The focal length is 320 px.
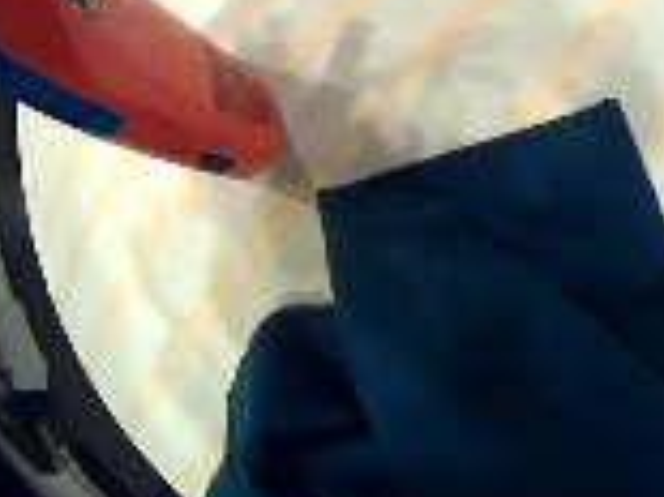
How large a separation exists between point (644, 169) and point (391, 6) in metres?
0.176

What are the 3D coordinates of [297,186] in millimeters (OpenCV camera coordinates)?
(-19, -33, 188)

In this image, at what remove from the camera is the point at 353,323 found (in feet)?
0.438

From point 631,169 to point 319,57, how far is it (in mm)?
189

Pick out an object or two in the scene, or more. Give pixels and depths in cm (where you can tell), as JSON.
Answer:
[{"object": "dark blue cloth", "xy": [494, 379], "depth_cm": 10.0}, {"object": "spray bottle", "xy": [100, 49]}]

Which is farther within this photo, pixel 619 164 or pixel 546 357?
pixel 619 164

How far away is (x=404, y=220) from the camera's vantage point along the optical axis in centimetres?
12.4

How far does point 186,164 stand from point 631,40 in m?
0.246

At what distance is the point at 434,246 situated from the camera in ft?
0.377

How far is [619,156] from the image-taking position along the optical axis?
0.370 ft

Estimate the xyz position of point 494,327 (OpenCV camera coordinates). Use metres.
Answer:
(0.048, 0.029, 0.102)

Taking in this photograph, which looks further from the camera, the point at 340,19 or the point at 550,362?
the point at 340,19

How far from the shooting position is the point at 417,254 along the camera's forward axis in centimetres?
11.7

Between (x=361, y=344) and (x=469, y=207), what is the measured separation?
0.253ft

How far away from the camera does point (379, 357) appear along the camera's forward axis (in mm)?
126

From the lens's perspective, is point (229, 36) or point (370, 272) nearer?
point (370, 272)

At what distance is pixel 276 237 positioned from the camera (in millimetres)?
195

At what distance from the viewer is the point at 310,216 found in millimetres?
186
